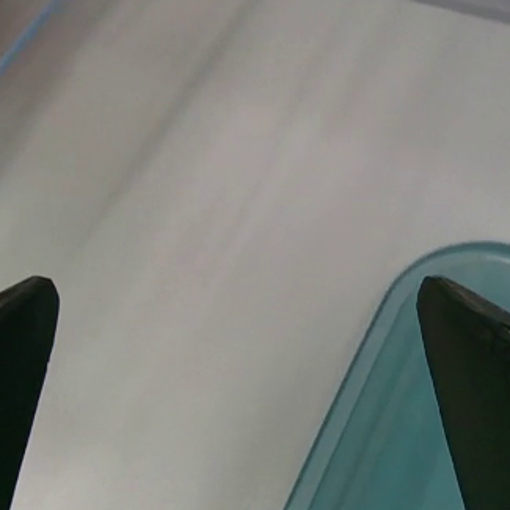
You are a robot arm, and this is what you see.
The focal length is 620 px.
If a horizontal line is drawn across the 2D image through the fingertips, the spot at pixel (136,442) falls below it.
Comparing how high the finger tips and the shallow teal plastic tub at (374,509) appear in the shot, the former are higher.
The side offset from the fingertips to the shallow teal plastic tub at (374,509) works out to 8.9 cm right.
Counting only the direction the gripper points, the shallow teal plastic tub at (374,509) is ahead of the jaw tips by 3.1 cm.
